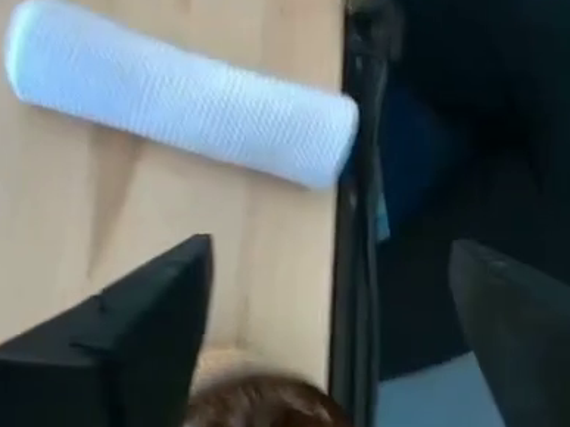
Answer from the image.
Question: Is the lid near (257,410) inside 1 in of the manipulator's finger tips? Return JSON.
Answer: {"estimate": false}

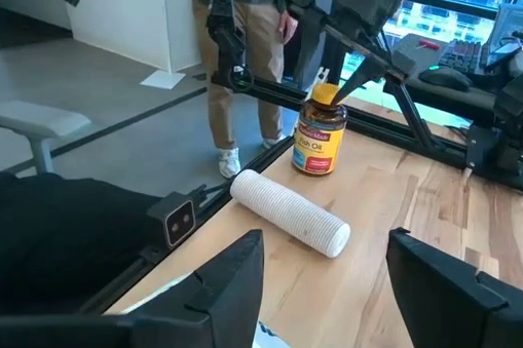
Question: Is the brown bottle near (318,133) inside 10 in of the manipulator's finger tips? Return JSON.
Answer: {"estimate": false}

